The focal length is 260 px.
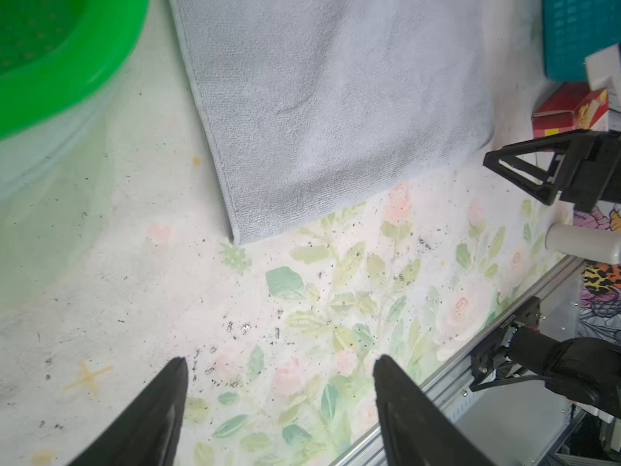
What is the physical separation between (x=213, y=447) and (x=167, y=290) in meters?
0.17

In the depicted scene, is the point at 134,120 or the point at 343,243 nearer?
the point at 134,120

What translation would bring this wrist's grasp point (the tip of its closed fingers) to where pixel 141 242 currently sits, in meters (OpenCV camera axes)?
(-0.118, -0.041, 0.093)

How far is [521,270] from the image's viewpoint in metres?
0.52

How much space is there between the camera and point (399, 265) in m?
0.34

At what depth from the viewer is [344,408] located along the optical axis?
1.145 ft

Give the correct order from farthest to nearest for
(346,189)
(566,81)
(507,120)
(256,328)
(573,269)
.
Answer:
(573,269) > (566,81) > (507,120) > (346,189) > (256,328)

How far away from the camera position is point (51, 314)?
6.57 inches

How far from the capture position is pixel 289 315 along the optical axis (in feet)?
0.90

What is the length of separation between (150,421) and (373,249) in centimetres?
27.5

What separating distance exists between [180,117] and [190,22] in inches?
2.45

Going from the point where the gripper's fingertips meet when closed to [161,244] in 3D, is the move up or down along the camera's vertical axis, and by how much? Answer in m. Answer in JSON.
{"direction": "up", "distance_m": 0.040}

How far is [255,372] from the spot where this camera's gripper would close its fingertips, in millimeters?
197

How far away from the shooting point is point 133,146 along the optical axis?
0.17 metres

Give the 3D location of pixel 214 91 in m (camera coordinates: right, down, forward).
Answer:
(-0.075, -0.103, 0.193)

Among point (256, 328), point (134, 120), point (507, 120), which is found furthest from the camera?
point (507, 120)

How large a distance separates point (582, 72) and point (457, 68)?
20.1 cm

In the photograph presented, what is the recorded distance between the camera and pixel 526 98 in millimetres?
412

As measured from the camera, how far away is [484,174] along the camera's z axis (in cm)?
39.7

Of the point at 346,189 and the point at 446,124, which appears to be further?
the point at 446,124

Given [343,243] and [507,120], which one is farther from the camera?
[507,120]

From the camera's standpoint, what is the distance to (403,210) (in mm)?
329

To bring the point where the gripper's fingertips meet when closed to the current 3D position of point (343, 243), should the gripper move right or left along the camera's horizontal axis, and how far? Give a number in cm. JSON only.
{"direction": "right", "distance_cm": 4.5}

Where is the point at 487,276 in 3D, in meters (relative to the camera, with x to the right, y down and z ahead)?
(0.284, 0.065, 0.461)

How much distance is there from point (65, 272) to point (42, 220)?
0.04m

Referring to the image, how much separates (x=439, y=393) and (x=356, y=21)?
0.51 metres

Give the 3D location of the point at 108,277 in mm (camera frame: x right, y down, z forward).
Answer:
(-151, 31, 181)
